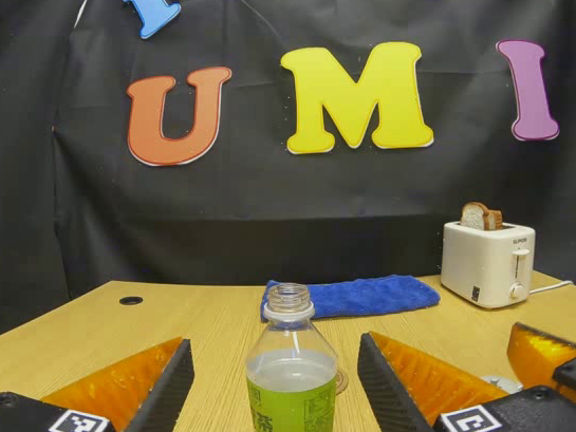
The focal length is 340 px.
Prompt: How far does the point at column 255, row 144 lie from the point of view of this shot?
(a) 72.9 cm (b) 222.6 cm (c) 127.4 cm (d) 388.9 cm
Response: a

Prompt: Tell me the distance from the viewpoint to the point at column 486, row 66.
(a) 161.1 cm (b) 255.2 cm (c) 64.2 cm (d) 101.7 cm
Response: c

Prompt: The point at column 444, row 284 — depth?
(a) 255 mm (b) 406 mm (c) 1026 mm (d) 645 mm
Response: d

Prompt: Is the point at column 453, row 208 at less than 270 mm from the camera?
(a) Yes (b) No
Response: b

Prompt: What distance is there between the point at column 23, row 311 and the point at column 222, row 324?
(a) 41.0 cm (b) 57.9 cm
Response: b

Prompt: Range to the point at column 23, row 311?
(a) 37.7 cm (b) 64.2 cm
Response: b

